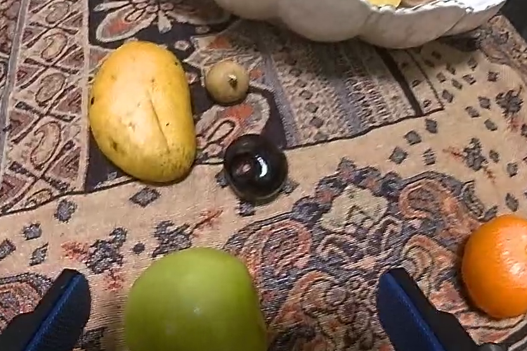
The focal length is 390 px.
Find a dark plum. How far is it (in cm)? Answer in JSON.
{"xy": [255, 168], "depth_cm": 16.2}
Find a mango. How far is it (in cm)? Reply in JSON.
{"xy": [141, 111], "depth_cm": 16.6}
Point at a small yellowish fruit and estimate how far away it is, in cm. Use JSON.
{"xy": [227, 83], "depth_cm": 19.5}
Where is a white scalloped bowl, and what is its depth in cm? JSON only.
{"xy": [354, 25], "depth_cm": 18.2}
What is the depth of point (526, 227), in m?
0.13
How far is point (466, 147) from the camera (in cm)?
19.6
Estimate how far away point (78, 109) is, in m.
0.20
